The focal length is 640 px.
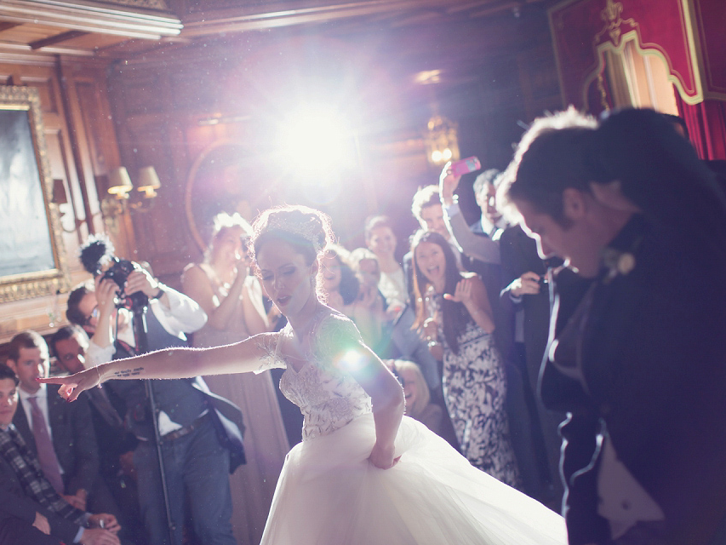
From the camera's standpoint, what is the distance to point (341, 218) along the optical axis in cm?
635

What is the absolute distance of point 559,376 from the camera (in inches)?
43.4

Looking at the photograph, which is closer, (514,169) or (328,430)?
(514,169)

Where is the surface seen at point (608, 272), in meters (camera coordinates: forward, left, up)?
(1.00, -0.39, 0.00)

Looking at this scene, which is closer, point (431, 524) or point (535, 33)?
point (431, 524)

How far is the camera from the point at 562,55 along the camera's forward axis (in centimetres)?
597

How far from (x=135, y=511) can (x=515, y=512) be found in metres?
2.36

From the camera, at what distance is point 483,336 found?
326 cm

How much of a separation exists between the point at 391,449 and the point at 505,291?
166cm

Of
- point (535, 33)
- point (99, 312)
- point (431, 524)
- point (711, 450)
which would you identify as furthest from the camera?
point (535, 33)

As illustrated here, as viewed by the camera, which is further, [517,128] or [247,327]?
[517,128]

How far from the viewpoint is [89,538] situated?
282cm

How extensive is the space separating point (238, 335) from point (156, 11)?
2.41 meters

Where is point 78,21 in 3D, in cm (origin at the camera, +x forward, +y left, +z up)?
(395, 175, 155)

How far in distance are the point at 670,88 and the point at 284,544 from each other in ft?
19.6

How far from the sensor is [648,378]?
37.7 inches

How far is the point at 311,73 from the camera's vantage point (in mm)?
5872

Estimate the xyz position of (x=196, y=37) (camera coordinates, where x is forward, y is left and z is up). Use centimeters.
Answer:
(541, 141, 198)

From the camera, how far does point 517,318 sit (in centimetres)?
323

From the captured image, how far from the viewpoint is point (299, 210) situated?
6.58 feet

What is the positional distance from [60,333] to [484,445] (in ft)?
7.63

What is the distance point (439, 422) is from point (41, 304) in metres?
3.02

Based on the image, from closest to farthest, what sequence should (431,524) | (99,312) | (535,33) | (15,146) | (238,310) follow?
(431,524)
(99,312)
(238,310)
(15,146)
(535,33)
